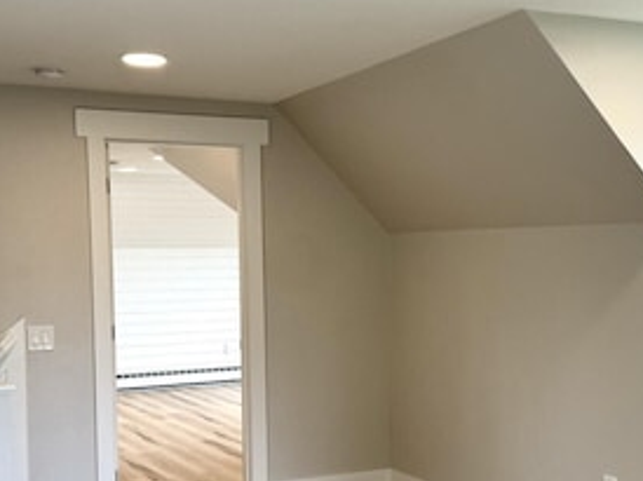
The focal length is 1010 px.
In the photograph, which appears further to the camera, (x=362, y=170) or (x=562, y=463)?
(x=362, y=170)

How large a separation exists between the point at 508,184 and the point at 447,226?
78 cm

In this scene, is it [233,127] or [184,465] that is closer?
[233,127]

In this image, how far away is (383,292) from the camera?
225 inches

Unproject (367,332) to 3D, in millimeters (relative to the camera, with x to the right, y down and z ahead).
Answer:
(261, 519, 5659)

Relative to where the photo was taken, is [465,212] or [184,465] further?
[184,465]

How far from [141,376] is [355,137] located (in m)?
5.69

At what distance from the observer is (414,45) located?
3933 millimetres

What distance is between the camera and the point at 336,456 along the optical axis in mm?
5560

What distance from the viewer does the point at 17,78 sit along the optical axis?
4.68 meters

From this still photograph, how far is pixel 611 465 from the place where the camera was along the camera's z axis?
4.02 meters

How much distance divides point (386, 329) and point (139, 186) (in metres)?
4.82

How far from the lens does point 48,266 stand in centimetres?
490

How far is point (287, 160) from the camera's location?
17.8 feet

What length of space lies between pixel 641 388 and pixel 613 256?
21.2 inches

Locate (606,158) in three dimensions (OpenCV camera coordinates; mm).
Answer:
(1060, -303, 3726)

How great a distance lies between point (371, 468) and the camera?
5653 mm

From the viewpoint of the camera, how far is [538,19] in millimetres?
3433

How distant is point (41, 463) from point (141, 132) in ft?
5.52

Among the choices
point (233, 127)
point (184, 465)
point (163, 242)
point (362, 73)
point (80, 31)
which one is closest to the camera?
point (80, 31)

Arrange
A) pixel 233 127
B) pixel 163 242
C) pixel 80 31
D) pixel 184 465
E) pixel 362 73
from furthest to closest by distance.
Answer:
1. pixel 163 242
2. pixel 184 465
3. pixel 233 127
4. pixel 362 73
5. pixel 80 31

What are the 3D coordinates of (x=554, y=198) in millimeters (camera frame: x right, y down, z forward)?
(974, -173, 4178)

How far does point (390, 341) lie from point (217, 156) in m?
2.72
